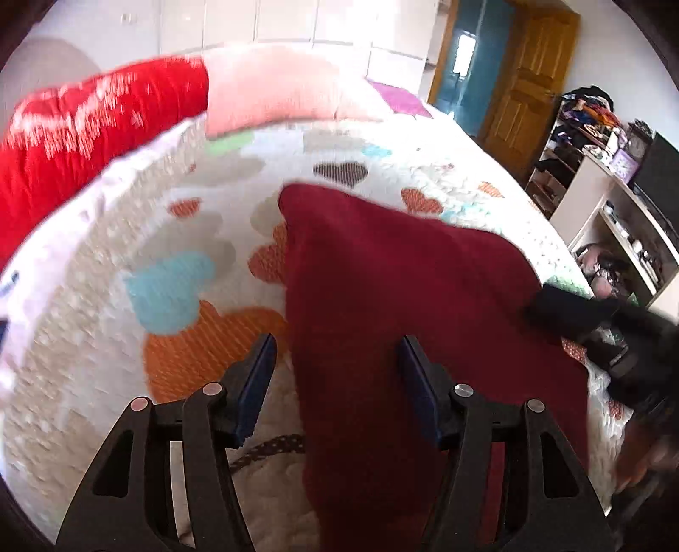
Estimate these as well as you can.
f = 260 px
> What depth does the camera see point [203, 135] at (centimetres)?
approximately 39.9 centimetres
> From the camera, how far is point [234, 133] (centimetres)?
approximately 40.3 centimetres
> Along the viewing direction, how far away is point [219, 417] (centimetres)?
approximately 6.5 centimetres
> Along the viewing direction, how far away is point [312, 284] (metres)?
approximately 0.140 metres
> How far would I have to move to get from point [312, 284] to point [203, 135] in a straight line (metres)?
approximately 0.447 metres
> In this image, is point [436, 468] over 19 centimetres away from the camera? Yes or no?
no
